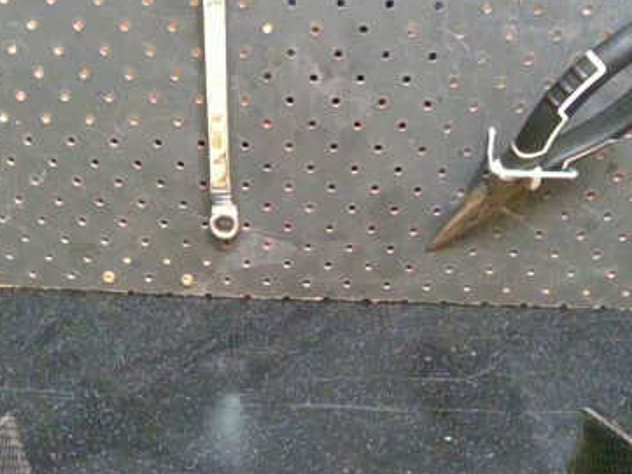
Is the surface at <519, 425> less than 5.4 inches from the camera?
No.
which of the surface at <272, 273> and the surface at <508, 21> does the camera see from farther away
The surface at <272, 273>.
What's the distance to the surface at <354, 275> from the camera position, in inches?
14.6 inches.
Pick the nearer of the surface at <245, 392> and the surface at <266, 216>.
The surface at <245, 392>.
